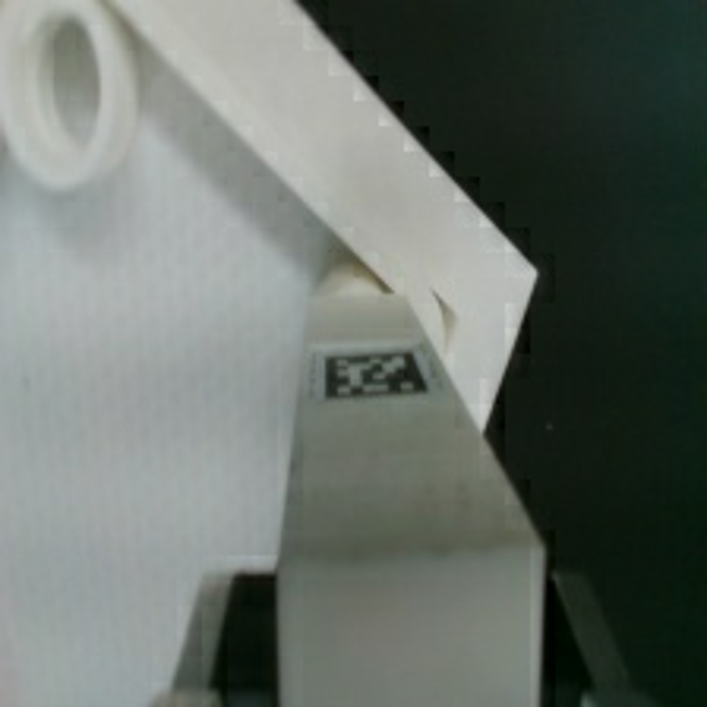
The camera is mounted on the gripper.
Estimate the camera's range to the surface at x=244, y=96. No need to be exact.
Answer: I'd estimate 6 inches.
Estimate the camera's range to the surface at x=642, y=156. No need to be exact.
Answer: I'd estimate 8 inches.
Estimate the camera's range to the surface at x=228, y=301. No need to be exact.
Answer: I'd estimate 7 inches.
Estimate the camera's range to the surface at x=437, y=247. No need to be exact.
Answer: I'd estimate 6 inches.
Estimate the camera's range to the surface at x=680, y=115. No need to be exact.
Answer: I'd estimate 8 inches.
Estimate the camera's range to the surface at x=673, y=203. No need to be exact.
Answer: I'd estimate 8 inches.
